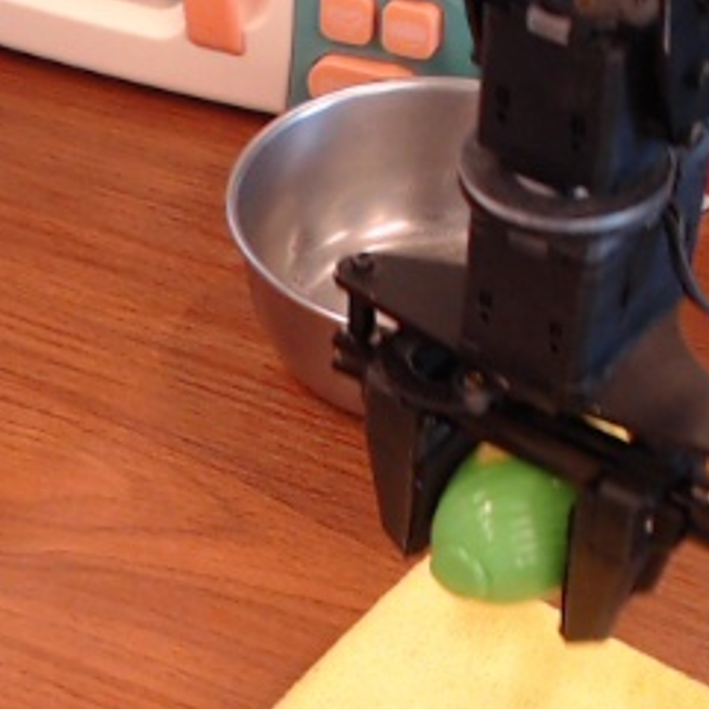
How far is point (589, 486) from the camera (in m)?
0.368
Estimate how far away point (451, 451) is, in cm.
40.8
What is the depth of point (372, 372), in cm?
38.7
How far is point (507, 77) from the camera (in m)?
0.321
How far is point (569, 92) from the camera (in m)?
0.313
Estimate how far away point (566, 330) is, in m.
0.346
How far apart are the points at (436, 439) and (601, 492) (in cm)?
4.9
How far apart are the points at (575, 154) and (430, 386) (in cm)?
7.9
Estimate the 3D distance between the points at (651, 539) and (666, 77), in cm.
10.0
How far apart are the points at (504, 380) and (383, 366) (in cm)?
3.5
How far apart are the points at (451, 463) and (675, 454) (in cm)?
6.5
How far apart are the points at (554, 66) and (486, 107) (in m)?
0.019
